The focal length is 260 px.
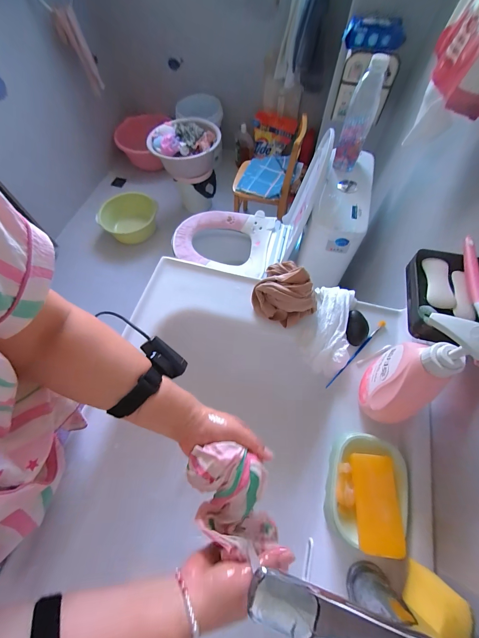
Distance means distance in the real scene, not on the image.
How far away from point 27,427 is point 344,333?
453 mm

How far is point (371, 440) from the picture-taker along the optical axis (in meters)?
0.366

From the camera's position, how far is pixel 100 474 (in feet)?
1.480

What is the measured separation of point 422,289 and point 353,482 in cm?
27.7

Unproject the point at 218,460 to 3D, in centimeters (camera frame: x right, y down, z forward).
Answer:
(-2.6, 17.5, 32.7)

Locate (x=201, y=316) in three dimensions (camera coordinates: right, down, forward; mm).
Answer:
(-69, -5, 488)

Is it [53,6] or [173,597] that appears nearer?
[173,597]

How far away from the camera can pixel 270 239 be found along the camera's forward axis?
1.197m

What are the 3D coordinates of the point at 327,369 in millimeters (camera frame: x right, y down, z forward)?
(145, 84, 437)

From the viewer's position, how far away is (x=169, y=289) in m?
0.513

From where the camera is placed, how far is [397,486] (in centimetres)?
32.7

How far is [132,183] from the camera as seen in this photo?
2.053 m

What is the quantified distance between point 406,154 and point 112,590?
102.4 cm

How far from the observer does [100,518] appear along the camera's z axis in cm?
41.9

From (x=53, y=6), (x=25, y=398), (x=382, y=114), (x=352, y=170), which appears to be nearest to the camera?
(x=25, y=398)

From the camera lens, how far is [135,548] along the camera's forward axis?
15.94 inches

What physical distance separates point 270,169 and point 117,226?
1.009 metres

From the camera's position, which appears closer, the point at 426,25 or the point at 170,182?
the point at 426,25

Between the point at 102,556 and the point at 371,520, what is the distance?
15.06 inches

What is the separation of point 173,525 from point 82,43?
234.7 centimetres

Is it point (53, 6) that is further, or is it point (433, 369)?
point (53, 6)

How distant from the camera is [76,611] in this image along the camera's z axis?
25.2 centimetres

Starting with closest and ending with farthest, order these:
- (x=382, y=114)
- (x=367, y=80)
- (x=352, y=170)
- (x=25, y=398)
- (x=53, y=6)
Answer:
(x=25, y=398) → (x=367, y=80) → (x=352, y=170) → (x=382, y=114) → (x=53, y=6)
